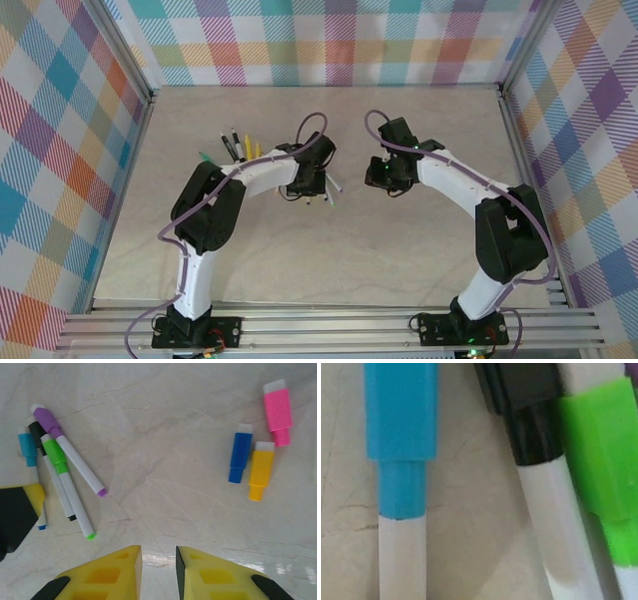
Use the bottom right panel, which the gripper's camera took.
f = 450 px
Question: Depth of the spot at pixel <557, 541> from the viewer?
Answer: Around 9.1 cm.

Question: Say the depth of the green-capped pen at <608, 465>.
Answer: Around 8.5 cm.

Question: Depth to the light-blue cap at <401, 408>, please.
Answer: Around 7.5 cm.

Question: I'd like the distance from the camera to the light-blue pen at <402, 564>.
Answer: Around 8.2 cm.

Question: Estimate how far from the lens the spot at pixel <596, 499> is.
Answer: Around 8.8 cm.

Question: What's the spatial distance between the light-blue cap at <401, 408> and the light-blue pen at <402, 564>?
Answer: Around 2.8 cm.

